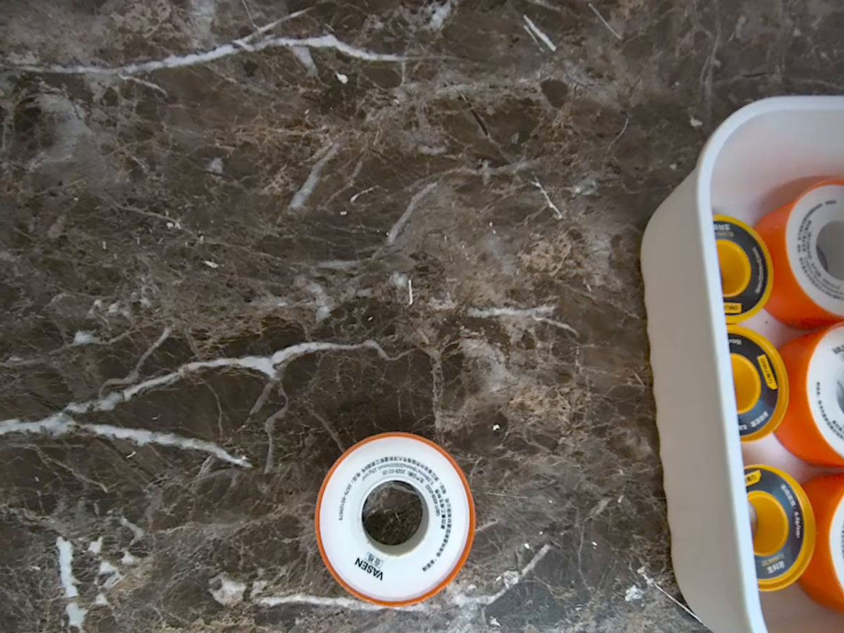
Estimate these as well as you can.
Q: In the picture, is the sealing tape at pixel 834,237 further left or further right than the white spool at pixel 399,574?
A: right
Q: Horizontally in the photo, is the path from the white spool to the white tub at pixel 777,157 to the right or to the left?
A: right
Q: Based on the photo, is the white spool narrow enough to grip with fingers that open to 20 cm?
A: yes
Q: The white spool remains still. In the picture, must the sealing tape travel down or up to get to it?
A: down
